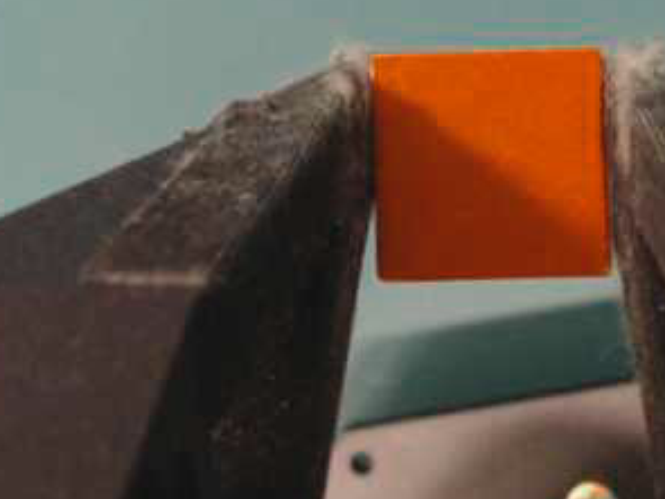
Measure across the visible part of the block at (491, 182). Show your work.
True size: about 2.4 cm
Opposite edges: (487, 50), (494, 280)
Size in the image = sqrt((494 - 487)^2 + (280 - 50)^2) = 230 px
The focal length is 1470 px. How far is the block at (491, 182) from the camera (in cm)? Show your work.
Depth = focal length * true size / size in the image = 1470 * 2.4 / 230 = 15.3 cm
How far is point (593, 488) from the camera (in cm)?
30.0
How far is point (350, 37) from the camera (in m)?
0.323
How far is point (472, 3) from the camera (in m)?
0.321
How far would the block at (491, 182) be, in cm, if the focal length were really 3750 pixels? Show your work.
Depth = focal length * true size / size in the image = 3750 * 2.4 / 230 = 39.1 cm
